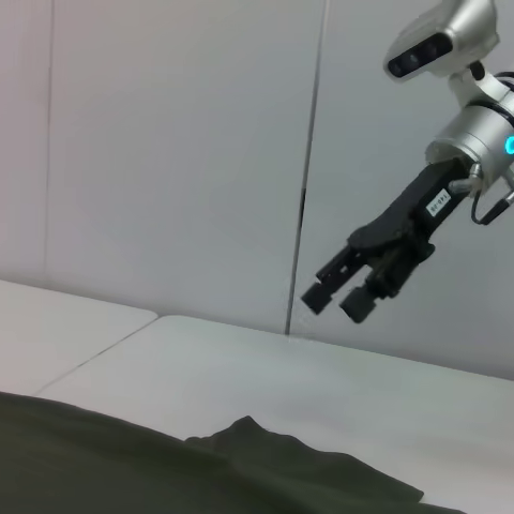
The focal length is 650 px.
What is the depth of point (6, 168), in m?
0.976
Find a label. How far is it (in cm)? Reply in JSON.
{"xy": [442, 198], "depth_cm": 52.9}
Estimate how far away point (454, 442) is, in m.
0.646
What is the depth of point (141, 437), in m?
0.567
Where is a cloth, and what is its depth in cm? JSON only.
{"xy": [16, 454], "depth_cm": 53.7}
